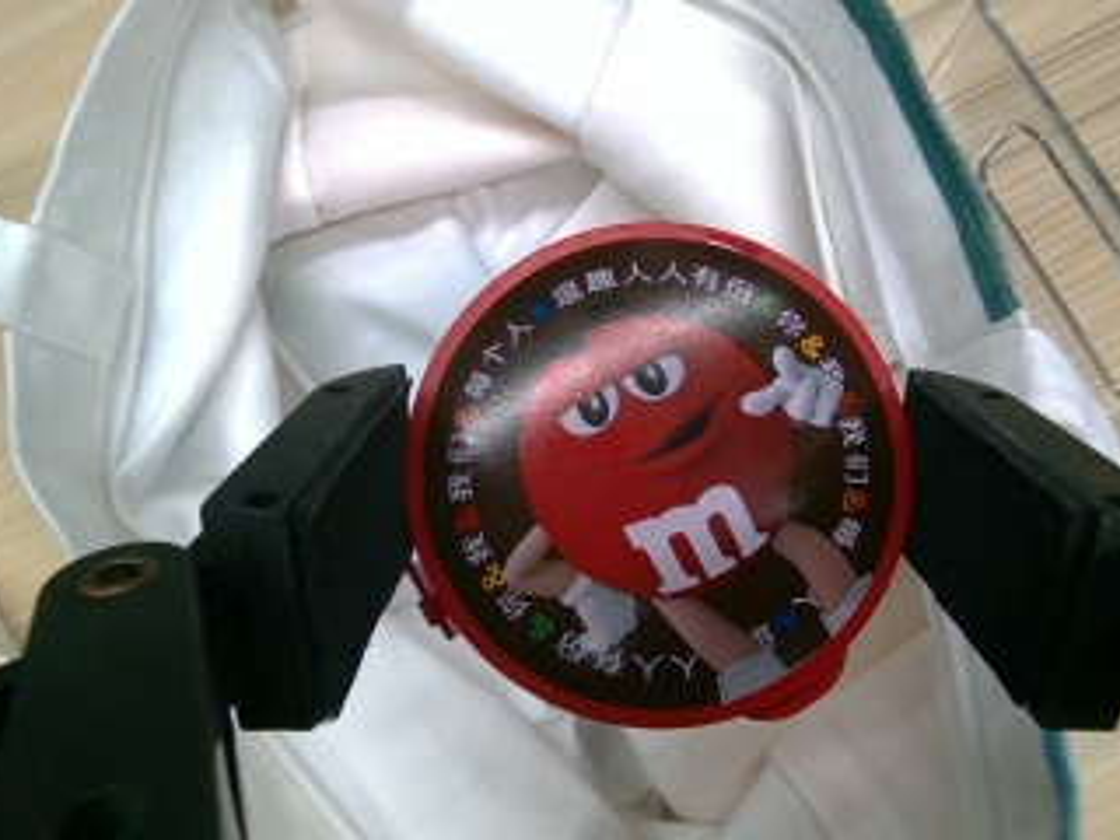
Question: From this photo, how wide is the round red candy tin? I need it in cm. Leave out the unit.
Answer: 6.4

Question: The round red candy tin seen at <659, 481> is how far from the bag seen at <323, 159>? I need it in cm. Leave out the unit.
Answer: 19.2

